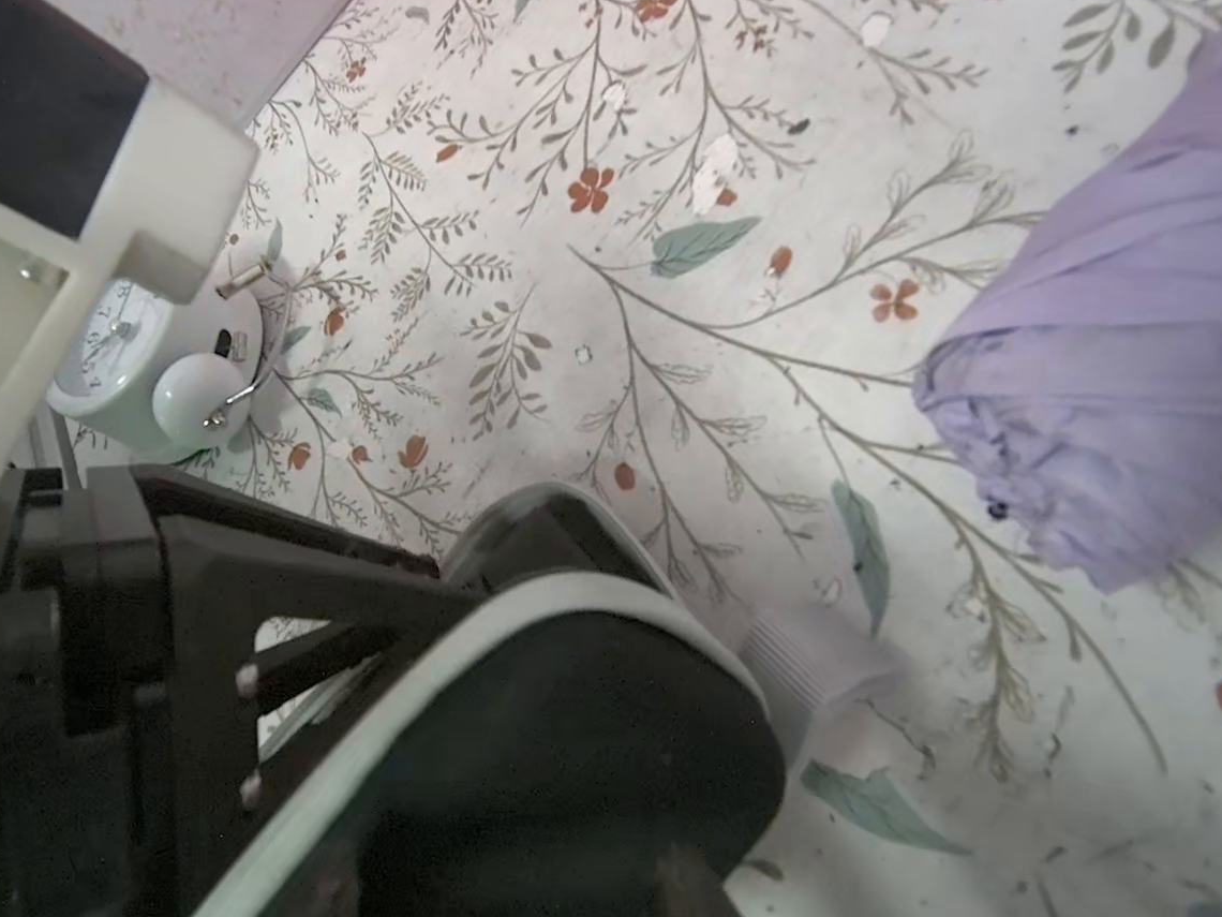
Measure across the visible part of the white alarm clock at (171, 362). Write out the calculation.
Physical span ≈ 7.3 cm
Edge pixels: (122, 445), (217, 286)
Apparent span = √((217 - 122)² + (445 - 286)²) = 185 px
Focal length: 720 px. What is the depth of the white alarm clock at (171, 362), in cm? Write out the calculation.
Distance = focal length · physical span / apparent span = 720 · 7.3 / 185 = 28.4 cm
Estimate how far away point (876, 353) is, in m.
0.182
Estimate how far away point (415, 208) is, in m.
0.299
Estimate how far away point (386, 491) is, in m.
0.252
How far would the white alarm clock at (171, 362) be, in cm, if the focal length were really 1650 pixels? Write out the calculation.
Distance = focal length · physical span / apparent span = 1650 · 7.3 / 185 = 65.1 cm
